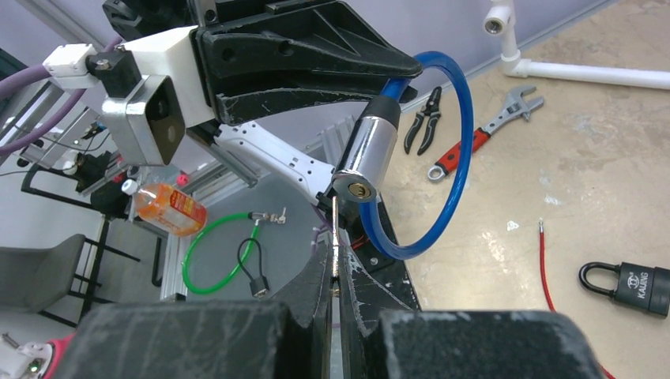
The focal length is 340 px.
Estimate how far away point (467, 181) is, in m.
0.608
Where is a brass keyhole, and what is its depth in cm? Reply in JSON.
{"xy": [352, 189], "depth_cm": 17.0}
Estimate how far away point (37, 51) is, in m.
0.650
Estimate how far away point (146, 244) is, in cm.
243.0
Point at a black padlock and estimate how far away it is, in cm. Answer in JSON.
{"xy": [632, 286], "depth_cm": 40.7}
